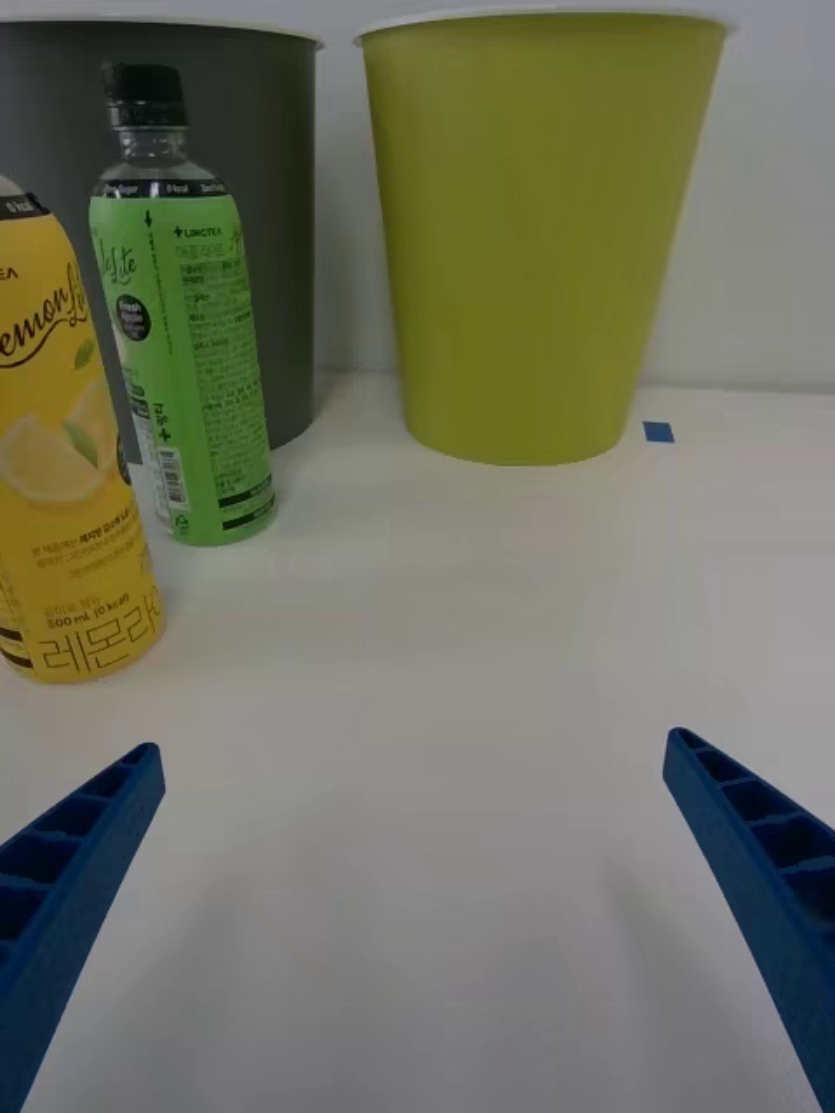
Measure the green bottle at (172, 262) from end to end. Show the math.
Actual size ~ 20.2 cm
Edge pixels: (133, 65), (228, 541)
Size in pixels = sqrt((228 - 133)**2 + (541 - 65)**2) = 485 px
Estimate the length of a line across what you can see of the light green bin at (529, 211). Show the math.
Actual size ~ 22.6 cm
Edge pixels: (543, 13), (543, 463)
Size in pixels = 463 - 13 = 450 px
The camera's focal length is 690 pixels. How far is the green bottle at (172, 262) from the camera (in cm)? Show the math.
Depth = focal length * actual size / size in pixels = 690 * 20.2 / 485 = 28.7 cm
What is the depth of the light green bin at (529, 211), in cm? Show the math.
Depth = focal length * actual size / size in pixels = 690 * 22.6 / 450 = 34.7 cm
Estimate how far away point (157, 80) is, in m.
0.261
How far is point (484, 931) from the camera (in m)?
0.185
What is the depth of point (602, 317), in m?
0.385
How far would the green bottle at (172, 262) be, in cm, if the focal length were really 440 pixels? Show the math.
Depth = focal length * actual size / size in pixels = 440 * 20.2 / 485 = 18.3 cm
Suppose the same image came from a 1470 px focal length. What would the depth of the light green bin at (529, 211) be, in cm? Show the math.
Depth = focal length * actual size / size in pixels = 1470 * 22.6 / 450 = 73.8 cm
